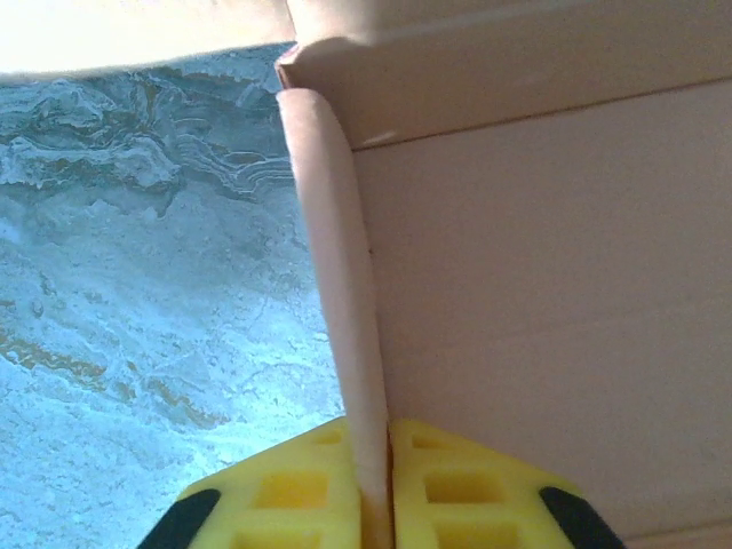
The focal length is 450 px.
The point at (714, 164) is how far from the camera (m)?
0.141 m
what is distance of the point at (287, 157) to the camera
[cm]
19.1 cm
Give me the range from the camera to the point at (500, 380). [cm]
13.4 cm
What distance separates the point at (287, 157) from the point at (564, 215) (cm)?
11.3 cm
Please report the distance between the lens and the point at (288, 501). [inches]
2.8 in
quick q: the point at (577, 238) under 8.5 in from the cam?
yes
